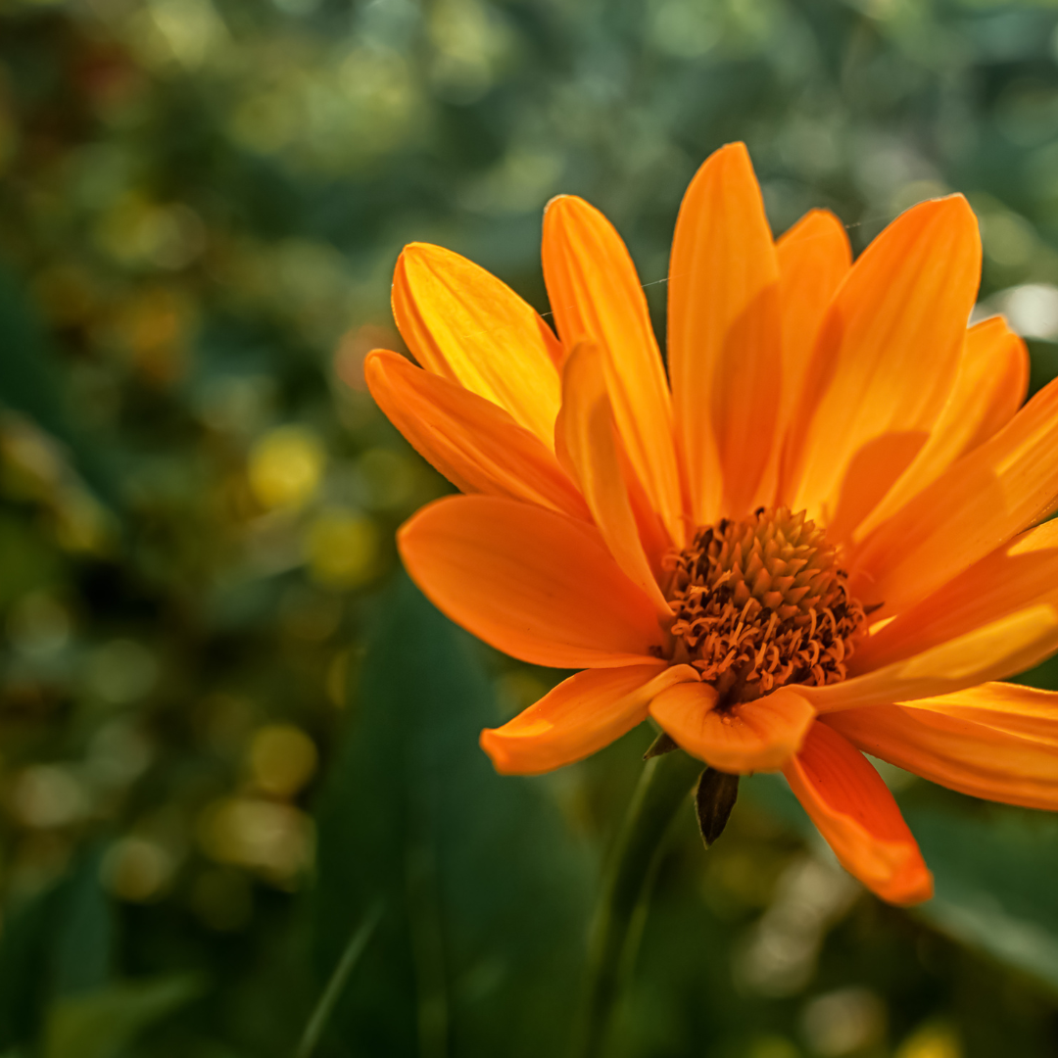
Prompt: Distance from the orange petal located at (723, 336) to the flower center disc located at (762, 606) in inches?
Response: 0.8 inches.

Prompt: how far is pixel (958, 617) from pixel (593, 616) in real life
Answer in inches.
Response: 1.0 inches.

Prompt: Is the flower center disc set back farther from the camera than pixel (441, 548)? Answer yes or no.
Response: Yes.

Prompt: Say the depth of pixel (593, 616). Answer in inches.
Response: 4.2 inches.

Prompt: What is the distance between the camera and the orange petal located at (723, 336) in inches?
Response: 4.6 inches.

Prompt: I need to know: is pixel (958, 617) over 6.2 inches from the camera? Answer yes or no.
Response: No.

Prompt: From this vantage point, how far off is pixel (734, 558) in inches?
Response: 4.7 inches.

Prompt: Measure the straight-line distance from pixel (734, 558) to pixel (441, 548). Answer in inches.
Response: 1.3 inches.

